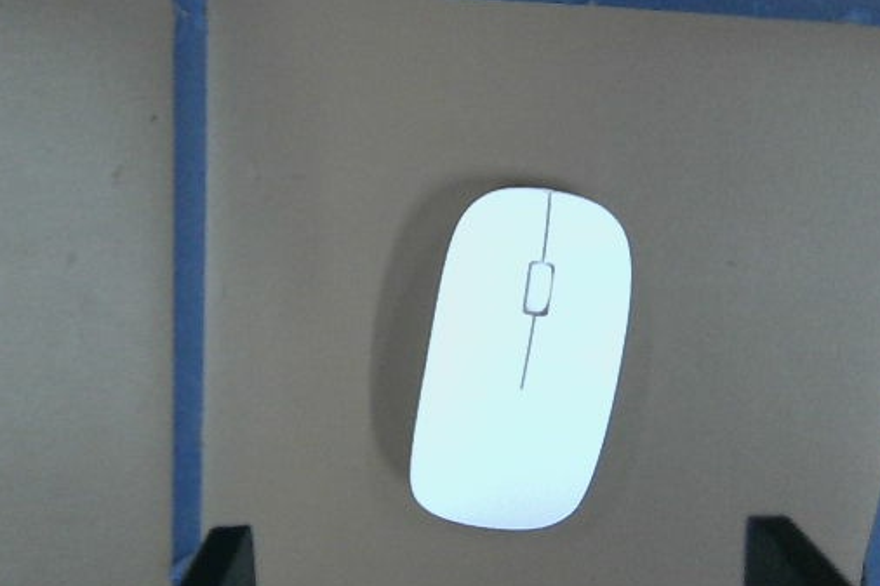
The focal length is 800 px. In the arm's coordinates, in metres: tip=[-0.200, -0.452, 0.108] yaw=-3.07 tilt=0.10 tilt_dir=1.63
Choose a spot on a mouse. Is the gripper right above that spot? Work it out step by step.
Mouse: pixel (529, 324)
Spot straight below the gripper: (476, 391)
Offset right in the image: about 0.016 m
Offset up in the image: about 0.021 m
Image right, in the arm's axes = (cos(yaw), sin(yaw)) = (cos(-3.07), sin(-3.07)) = (-0.997, -0.072)
Image up, in the arm's axes = (-sin(yaw), cos(yaw)) = (0.072, -0.997)
Move = offset right * image right + offset up * image up = 0.016 * (-0.997, -0.072) + 0.021 * (0.072, -0.997) = (-0.014, -0.022) m
New position = tip + move = (-0.200, -0.452) + (-0.014, -0.022) = (-0.214, -0.474) m
Length of the move = sqrt((-0.014)^2 + (-0.022)^2) = 0.026 m
Lined up (within 0.02 m)? 0.026 >= 0.02, so no
